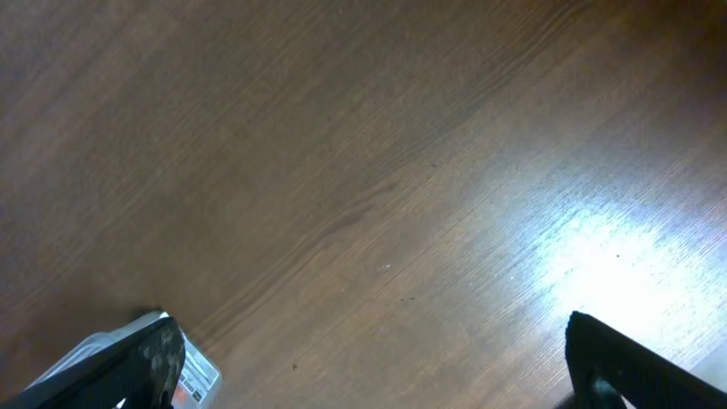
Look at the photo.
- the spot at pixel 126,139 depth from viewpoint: 39.3 cm
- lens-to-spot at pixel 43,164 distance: 39.5 cm
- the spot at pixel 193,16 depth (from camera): 38.4 cm
